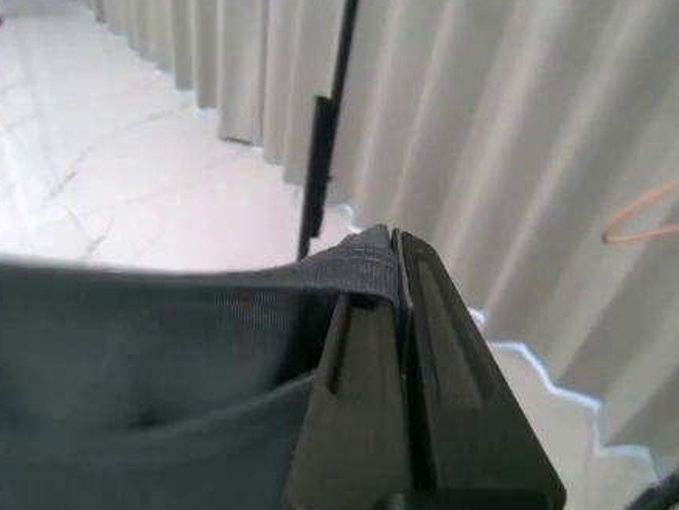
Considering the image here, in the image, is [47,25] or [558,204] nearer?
[558,204]

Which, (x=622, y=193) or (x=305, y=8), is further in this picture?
(x=305, y=8)

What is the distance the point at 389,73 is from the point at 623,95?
0.647 metres

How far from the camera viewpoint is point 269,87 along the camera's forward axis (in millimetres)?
1834

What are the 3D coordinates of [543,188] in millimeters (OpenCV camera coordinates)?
(499, -164, 1230)

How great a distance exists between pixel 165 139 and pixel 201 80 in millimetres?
349

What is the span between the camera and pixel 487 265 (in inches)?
57.17

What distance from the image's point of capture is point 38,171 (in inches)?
69.09

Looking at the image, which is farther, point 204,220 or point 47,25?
point 47,25

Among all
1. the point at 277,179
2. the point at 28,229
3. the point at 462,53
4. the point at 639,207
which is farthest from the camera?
the point at 277,179

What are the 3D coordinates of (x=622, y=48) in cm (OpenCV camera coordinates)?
(55.7, -40.7, 97.8)

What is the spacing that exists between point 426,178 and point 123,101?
1448mm

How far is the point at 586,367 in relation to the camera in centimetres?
130.5

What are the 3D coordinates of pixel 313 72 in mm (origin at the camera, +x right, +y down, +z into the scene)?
(-91, -605, 1661)

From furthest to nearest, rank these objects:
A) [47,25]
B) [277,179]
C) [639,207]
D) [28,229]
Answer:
[47,25]
[277,179]
[28,229]
[639,207]

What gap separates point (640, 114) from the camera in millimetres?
1004

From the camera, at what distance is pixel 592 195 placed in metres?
1.136

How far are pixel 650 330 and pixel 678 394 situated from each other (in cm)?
15.1

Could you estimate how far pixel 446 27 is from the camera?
1.236 metres

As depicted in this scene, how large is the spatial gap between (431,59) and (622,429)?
107.2 cm

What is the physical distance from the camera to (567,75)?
42.58 inches

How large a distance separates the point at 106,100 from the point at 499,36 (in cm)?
171.8

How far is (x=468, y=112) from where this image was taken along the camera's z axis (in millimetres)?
1313
